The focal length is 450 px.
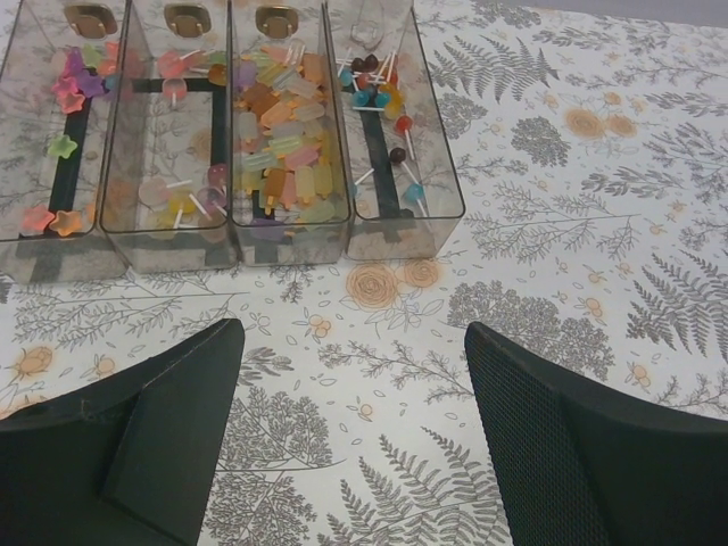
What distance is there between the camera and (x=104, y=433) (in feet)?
0.229

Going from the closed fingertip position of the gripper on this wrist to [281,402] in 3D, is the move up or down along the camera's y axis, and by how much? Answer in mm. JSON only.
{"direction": "down", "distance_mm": 65}

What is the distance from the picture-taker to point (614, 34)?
513mm

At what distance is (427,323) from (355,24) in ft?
0.922

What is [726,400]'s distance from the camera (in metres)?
0.332

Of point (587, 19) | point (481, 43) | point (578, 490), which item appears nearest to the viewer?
point (578, 490)

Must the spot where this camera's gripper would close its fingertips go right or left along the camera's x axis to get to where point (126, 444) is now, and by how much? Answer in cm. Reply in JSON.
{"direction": "left", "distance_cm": 3.8}

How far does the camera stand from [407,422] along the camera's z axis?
29.9 centimetres

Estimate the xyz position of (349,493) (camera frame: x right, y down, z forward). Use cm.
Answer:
(-0.3, 13.4, 27.7)

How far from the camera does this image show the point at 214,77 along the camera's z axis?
1.326ft

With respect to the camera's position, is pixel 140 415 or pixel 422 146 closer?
pixel 140 415

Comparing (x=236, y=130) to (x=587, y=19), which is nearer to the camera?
(x=236, y=130)

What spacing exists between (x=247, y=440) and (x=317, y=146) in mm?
238

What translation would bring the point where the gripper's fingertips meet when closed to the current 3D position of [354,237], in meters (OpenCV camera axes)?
(0.001, -0.046, 0.162)

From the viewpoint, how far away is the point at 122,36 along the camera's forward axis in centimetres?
34.0

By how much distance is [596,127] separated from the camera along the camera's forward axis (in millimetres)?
442

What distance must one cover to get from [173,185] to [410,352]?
0.225m

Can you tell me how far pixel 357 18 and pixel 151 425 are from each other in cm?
41.2

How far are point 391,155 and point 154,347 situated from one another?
0.790ft

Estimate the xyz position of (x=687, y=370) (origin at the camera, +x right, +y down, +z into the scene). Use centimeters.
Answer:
(25.6, 7.2, 33.9)

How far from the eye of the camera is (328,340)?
0.317 metres

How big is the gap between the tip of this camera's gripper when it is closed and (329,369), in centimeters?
16.6

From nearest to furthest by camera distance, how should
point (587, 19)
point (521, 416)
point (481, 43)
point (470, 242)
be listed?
point (521, 416) < point (470, 242) < point (481, 43) < point (587, 19)

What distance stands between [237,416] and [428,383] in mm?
131

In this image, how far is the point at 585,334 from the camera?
13.46 inches

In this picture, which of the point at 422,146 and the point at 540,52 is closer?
the point at 422,146

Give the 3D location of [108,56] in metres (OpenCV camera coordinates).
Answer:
(-0.220, -0.197, 0.394)
